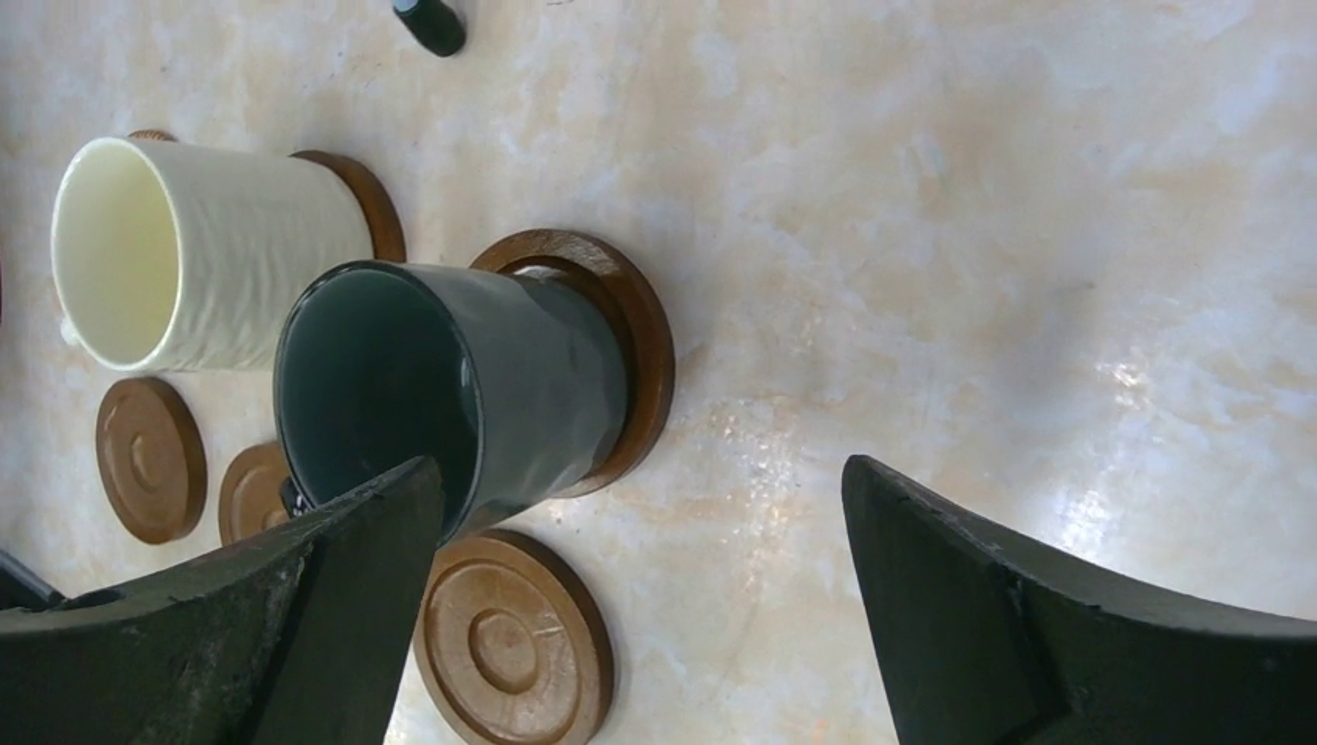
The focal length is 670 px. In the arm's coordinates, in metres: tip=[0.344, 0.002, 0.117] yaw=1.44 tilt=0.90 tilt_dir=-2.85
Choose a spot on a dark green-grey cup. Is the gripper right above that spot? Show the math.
Dark green-grey cup: pixel (423, 348)
Spot straight below the gripper: (777, 415)
Offset right in the picture ≈ -0.123 m
Offset up in the picture ≈ 0.022 m
Picture right, in the arm's axes = (cos(yaw), sin(yaw)) = (cos(1.44), sin(1.44)) = (0.130, 0.991)
Picture up, in the arm's axes = (-sin(yaw), cos(yaw)) = (-0.991, 0.130)
Move = offset right * picture right + offset up * picture up = -0.123 * (0.130, 0.991) + 0.022 * (-0.991, 0.130) = (-0.038, -0.119) m
Goal = tip + move = (0.344, 0.002) + (-0.038, -0.119) = (0.306, -0.117) m
Distance to move = sqrt((-0.038)^2 + (-0.119)^2) = 0.125 m
Lined up (within 0.02 m)? 0.125 >= 0.02, so no
